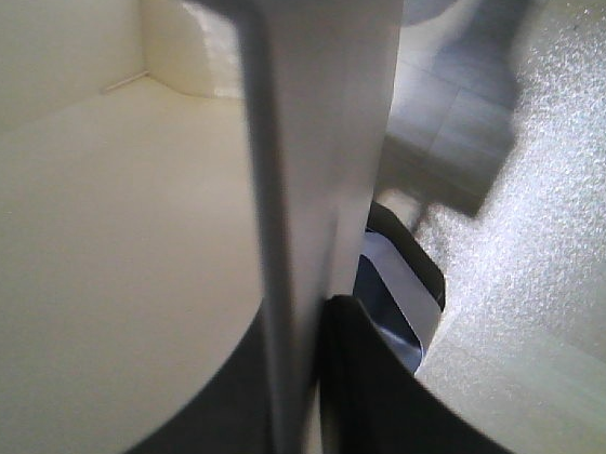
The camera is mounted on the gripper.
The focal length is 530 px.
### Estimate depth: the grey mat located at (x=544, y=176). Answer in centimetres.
70.7 centimetres

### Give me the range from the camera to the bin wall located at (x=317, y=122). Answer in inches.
3.6 inches

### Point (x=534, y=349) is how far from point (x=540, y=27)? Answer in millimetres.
448 millimetres

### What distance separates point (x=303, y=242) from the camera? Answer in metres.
0.090 metres

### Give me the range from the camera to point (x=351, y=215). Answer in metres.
0.175 metres

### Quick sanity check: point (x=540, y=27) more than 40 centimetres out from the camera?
Yes

